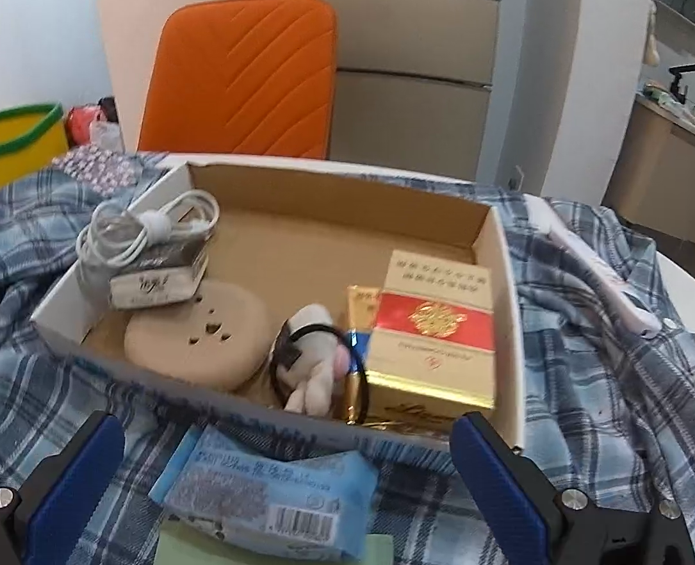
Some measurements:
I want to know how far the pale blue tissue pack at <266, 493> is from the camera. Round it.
approx. 12 centimeters
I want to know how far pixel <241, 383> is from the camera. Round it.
approx. 18 centimeters
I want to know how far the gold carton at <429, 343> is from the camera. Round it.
approx. 16 centimeters
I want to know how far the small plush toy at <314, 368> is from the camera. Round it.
approx. 17 centimeters
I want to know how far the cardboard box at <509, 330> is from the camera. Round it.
approx. 18 centimeters
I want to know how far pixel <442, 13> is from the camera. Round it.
approx. 75 centimeters
